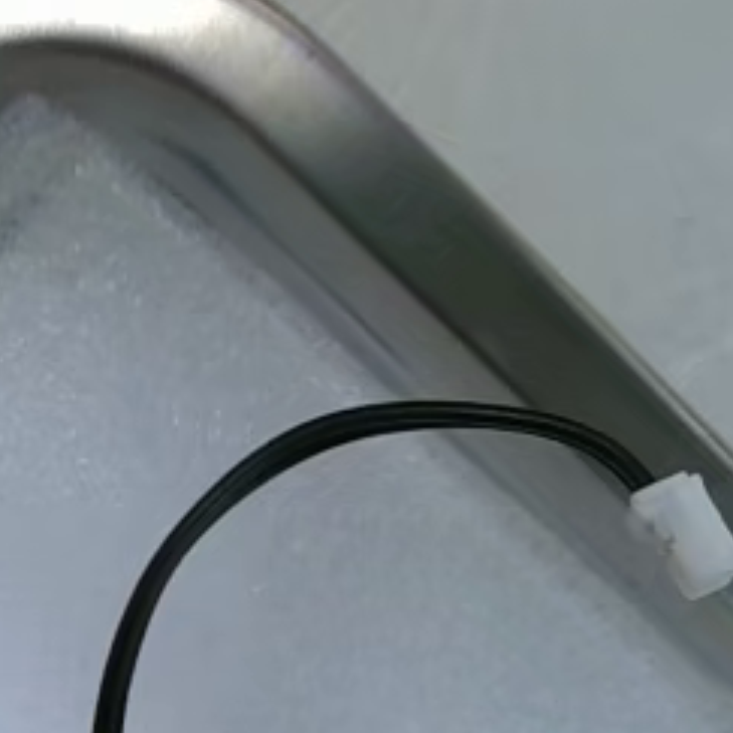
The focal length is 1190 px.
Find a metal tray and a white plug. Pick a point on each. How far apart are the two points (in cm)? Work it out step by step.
Metal tray: at (227, 101), depth: about 11.9 cm
White plug: at (695, 544), depth: about 12.4 cm
Gap across the image: about 6.7 cm
Depth gap = 12.4 - 11.9 = 0.5 cm
Total distance = sqrt(gap across the image^2 + depth gap^2) = sqrt(6.7^2 + 0.5^2) = 6.7 cm
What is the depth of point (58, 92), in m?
0.126
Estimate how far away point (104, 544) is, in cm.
15.5
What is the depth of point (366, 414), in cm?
14.7
